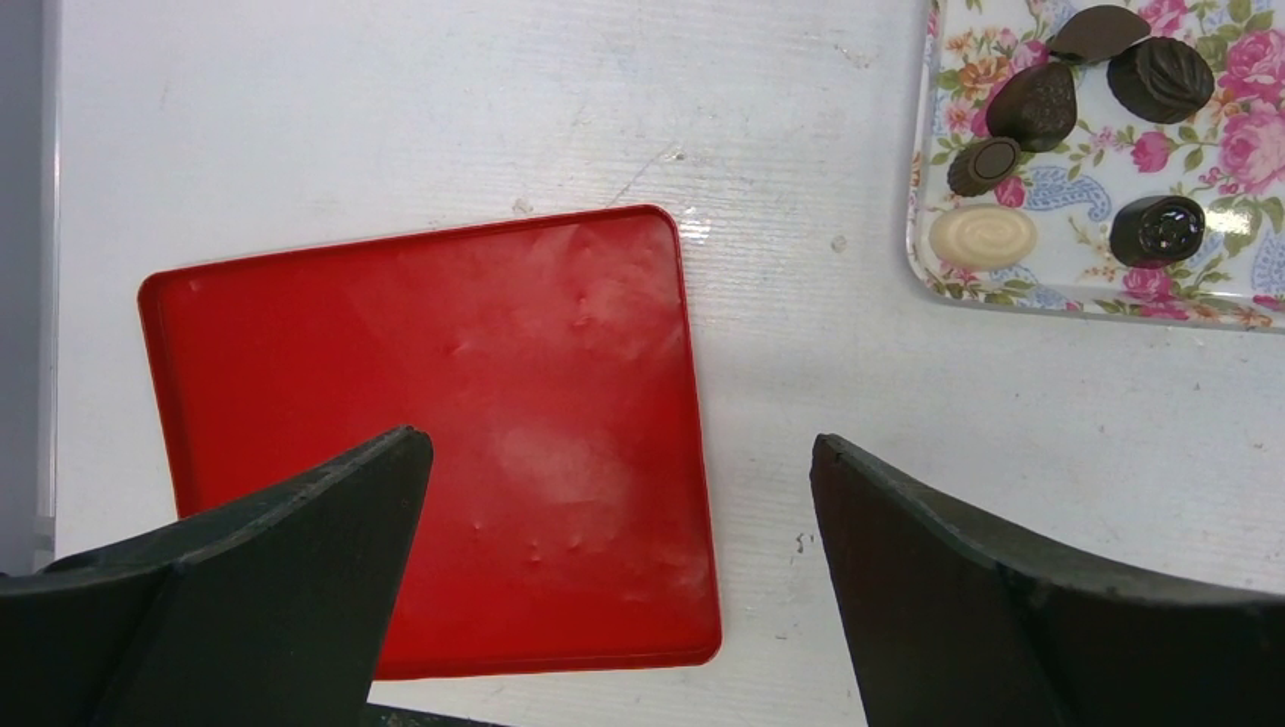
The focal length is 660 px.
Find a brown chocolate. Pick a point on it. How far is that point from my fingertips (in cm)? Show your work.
Where the fingertips would meet: pixel (616, 446), depth ≈ 14.9 cm
Brown chocolate: pixel (1032, 109), depth ≈ 24.5 cm
Forward = object depth − fingertip depth = 24.5 − 14.9 = 9.6 cm
Right of the fingertips ≈ 15.4 cm
Down from the fingertips ≈ -11.6 cm
Distance = √(forward² + right² + down²) = √(9.6² + 15.4² + (-11.6)²) = 21.5 cm
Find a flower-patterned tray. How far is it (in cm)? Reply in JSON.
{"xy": [1211, 158], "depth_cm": 25.4}
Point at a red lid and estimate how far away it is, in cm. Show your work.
Position in the image: (493, 333)
Edges: (404, 237), (459, 674)
Size in pixels = √((459 − 404)² + (674 − 237)²) = 440 px
Physical size ≈ 20.6 cm
Depth = focal length × physical size ÷ size in pixels = 660 × 20.6 ÷ 440 = 30.9 cm
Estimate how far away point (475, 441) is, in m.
0.300
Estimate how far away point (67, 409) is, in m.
0.320
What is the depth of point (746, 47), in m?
0.273
